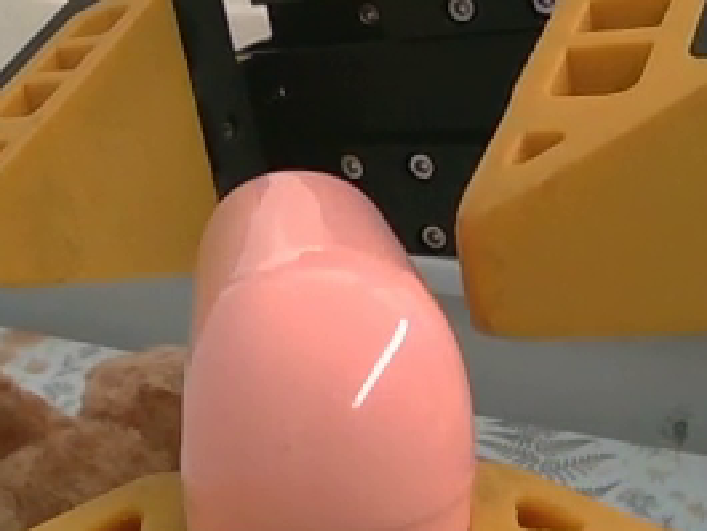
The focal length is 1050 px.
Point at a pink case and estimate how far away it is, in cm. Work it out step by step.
Pixel: (329, 412)
Edges: (182, 476), (470, 476)
Span in the image = 470 - 182 = 288 px
True span ≈ 2.1 cm
Depth = focal length × true span / span in the image = 1050 × 2.1 / 288 = 7.7 cm
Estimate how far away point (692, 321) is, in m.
0.117
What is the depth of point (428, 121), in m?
0.200
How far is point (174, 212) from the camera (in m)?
0.196
